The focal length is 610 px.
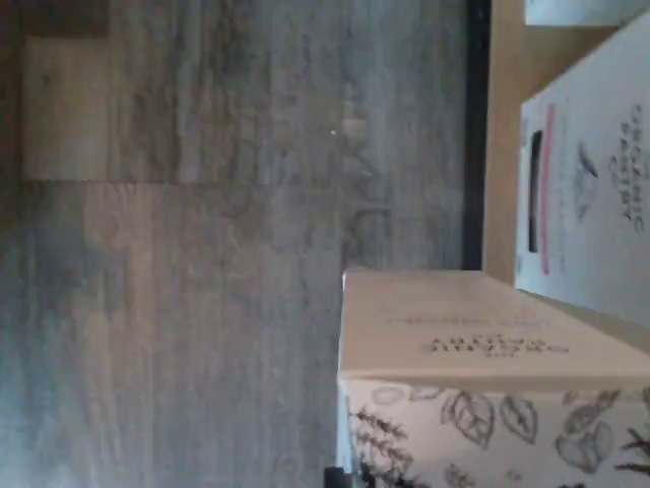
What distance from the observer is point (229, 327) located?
18.65 inches

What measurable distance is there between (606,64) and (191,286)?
0.324 metres

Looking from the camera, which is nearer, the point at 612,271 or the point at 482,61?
the point at 612,271

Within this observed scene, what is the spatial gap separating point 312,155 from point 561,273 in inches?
8.61

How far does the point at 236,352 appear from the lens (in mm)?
475

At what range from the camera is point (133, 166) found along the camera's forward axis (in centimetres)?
46.7

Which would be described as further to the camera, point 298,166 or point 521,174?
point 298,166

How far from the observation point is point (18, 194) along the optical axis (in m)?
0.467

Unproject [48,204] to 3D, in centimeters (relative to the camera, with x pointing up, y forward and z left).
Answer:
(3.8, 46.8, 21.7)

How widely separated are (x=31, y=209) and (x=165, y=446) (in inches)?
8.16

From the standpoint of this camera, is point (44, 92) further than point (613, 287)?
Yes

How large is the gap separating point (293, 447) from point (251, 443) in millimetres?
33

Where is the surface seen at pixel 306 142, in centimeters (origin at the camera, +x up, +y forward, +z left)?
(8.6, 46.9, 2.1)

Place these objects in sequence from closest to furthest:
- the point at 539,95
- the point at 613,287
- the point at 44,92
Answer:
the point at 613,287 < the point at 539,95 < the point at 44,92

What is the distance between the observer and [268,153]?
1.537ft

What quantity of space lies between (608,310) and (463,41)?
275mm

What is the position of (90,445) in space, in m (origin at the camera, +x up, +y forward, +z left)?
(-0.147, 0.476, 0.188)

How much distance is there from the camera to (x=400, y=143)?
471 millimetres

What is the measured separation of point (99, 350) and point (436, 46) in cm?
34.7

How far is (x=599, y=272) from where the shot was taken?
0.275 m

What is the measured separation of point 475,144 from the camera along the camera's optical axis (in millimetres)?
470

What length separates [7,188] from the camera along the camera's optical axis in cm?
46.7

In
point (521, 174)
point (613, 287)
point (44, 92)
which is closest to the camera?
point (613, 287)
